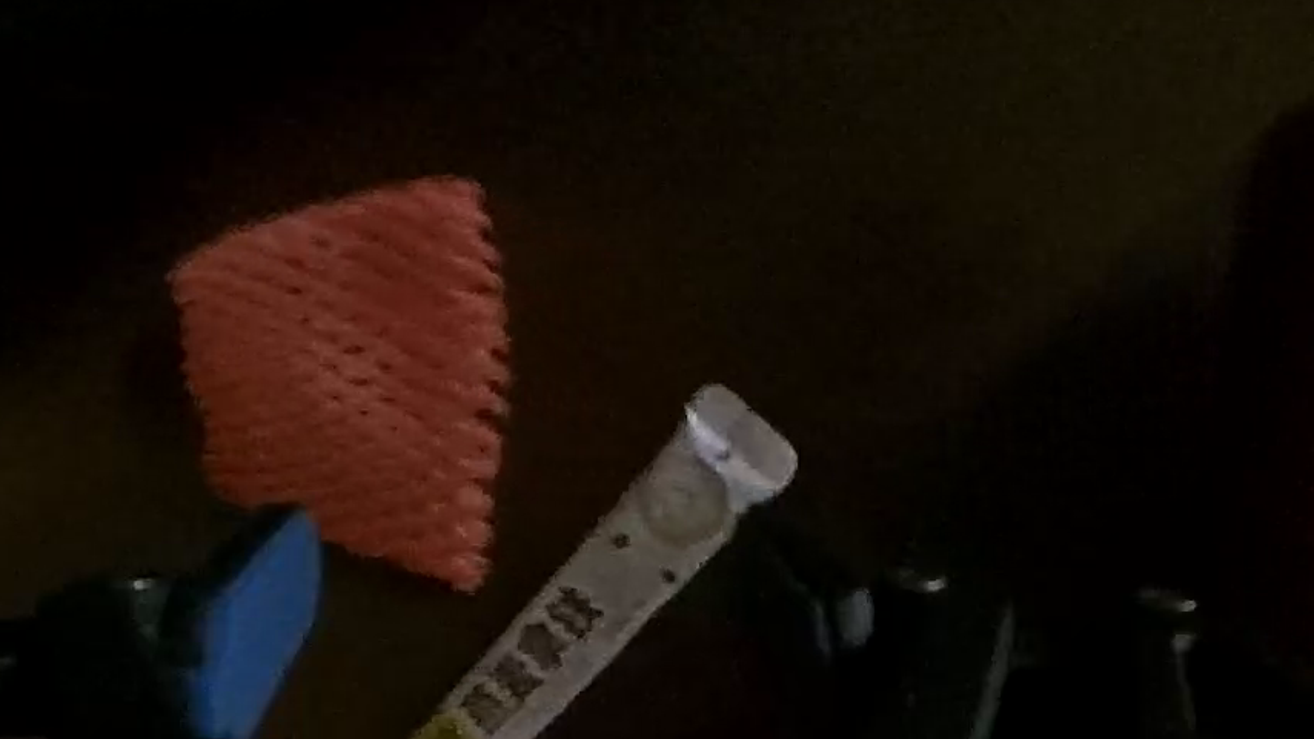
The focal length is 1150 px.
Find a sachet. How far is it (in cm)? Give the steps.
Pixel: (587, 607)
Opposite edges: (548, 580), (625, 648)
Apparent size = √((625 - 548)² + (648 - 580)²) = 103 px
Actual size ≈ 2.5 cm
Depth = focal length · actual size / apparent size = 1150 · 2.5 / 103 = 27.9 cm
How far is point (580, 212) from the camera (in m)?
0.265
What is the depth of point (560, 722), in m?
0.272
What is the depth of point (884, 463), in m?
0.246
